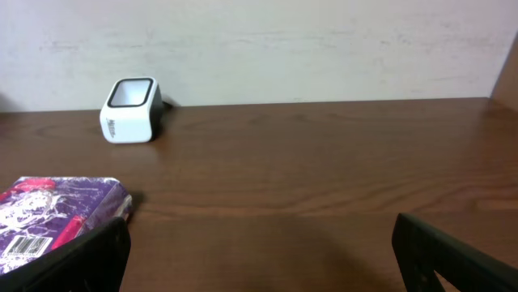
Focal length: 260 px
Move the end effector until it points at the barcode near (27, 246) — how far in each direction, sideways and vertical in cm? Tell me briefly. That's 19.7 centimeters left and 10.1 centimeters down.
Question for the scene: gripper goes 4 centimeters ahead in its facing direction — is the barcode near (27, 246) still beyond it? Yes.
